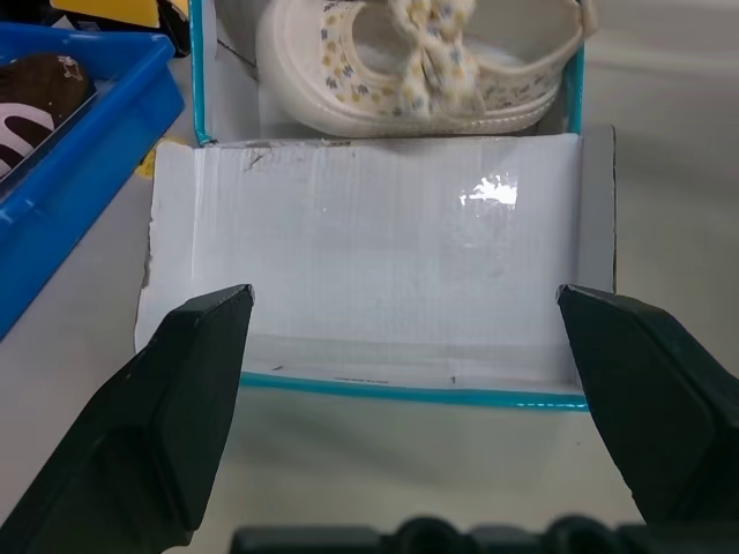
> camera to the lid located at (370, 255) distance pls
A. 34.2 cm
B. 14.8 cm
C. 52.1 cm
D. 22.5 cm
D.
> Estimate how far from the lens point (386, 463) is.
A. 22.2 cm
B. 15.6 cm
A.
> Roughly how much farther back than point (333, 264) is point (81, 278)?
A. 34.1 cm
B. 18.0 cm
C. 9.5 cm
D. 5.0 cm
C.
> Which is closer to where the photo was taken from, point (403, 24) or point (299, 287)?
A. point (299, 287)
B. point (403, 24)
B.
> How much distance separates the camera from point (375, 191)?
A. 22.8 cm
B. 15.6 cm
A.
